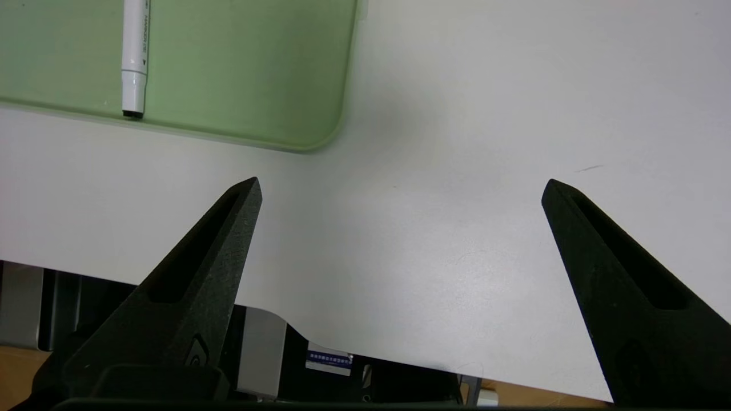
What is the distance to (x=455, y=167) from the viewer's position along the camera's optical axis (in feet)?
0.987

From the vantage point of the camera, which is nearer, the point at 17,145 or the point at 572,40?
the point at 572,40

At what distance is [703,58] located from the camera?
0.278 m

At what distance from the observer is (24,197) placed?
334 mm

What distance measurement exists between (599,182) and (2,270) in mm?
654

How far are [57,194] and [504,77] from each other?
400mm

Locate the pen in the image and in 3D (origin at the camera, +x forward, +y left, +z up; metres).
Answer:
(135, 56), at (0.297, 0.189, 0.122)

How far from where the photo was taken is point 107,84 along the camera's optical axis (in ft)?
1.035

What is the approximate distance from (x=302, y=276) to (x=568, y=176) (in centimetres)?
23.4

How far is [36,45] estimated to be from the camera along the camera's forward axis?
31.7 centimetres

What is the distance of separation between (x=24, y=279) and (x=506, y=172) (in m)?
0.561

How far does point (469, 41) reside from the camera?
0.290 metres

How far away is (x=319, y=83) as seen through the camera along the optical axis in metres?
0.302

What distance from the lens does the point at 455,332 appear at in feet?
1.034

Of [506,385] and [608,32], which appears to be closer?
[608,32]

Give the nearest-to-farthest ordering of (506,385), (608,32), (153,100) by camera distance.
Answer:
(608,32)
(153,100)
(506,385)

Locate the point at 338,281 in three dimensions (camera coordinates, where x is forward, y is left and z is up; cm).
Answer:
(31.9, 2.6, -6.4)

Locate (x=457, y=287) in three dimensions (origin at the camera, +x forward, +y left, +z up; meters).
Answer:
(0.311, -0.074, -0.067)
